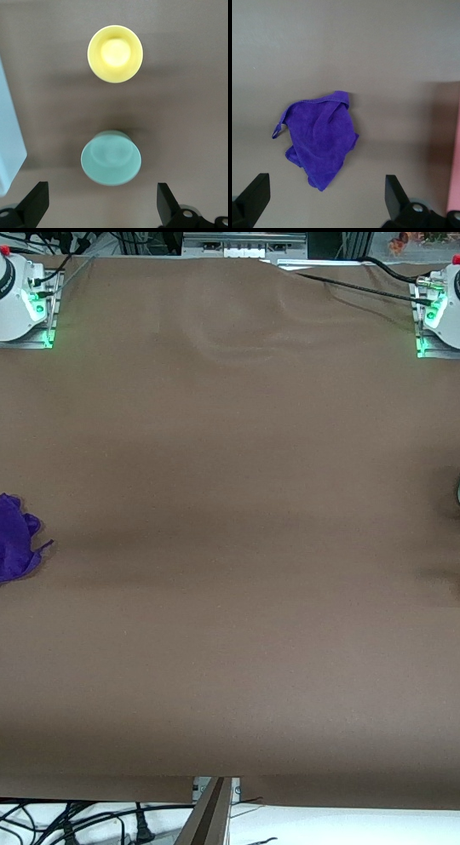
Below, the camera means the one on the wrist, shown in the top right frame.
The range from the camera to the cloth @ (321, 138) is 35.0 centimetres.
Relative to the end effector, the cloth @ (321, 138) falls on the left.
